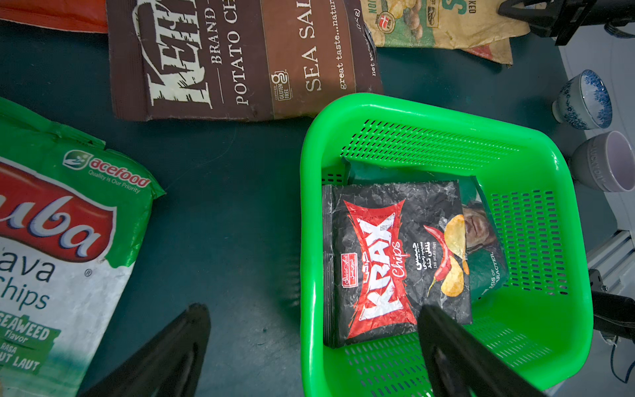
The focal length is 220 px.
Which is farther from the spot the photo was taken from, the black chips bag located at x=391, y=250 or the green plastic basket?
The farther one is the green plastic basket.

